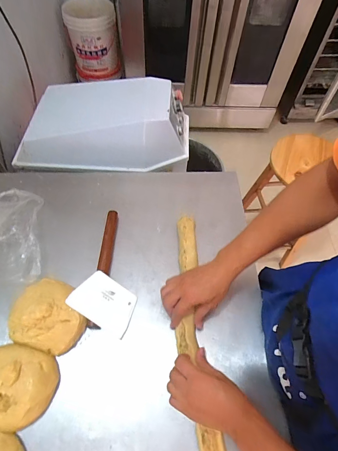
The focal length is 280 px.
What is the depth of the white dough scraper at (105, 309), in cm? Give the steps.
Endpoints: (71, 292), (126, 331)
Physical span ≈ 14.2 cm
Apparent span = √((126 − 71)² + (331 − 292)²) = 67 px
Depth = focal length × physical span ÷ apparent span = 280 × 14.2 ÷ 67 = 59.3 cm
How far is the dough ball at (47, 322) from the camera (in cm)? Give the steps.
Endpoints: (7, 322), (87, 322)
Physical span ≈ 16.0 cm
Apparent span = 87 − 7 = 80 px
Depth = focal length × physical span ÷ apparent span = 280 × 16.0 ÷ 80 = 56.0 cm
